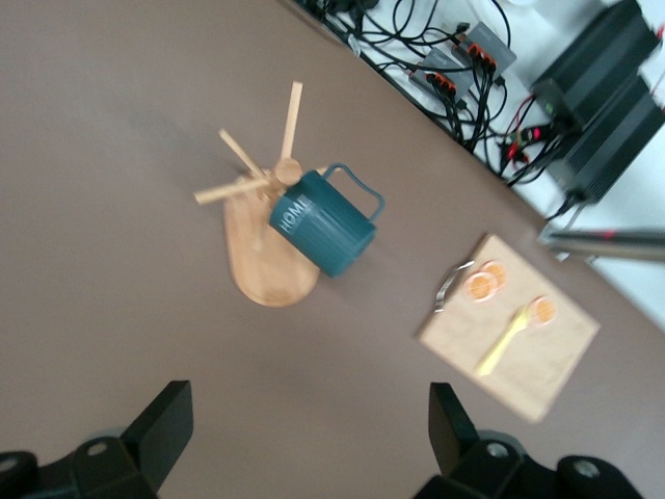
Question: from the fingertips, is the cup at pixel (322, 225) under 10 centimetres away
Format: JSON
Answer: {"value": false}

